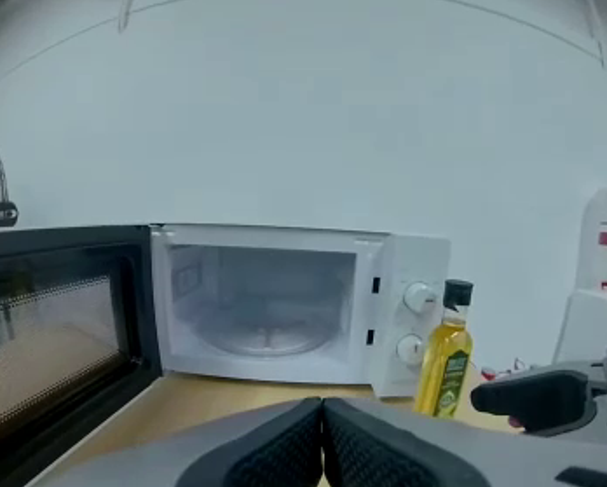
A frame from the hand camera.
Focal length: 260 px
From the camera, how far is the point at (159, 61), in cm?
102 cm.
Please report the distance between the lens and the yellow oil bottle located at (443, 351). In cm, please.
26 cm.
Estimate how far from the lens the white microwave located at (278, 306) is. In cm, please.
61 cm.
Check whether the distance from the camera to the point at (358, 192) exceeds 50 cm.
Yes.
Which sits in front relative to the camera, the point at (252, 267) or the point at (117, 133)?
The point at (252, 267).
What's the distance from my viewpoint to the point at (236, 330), in cm?
48 cm.
So how far away from us is the point at (522, 353) in this picture, in cm?
91 cm.
Depth of the point at (161, 58) from the viewer, in cm?
102 cm.
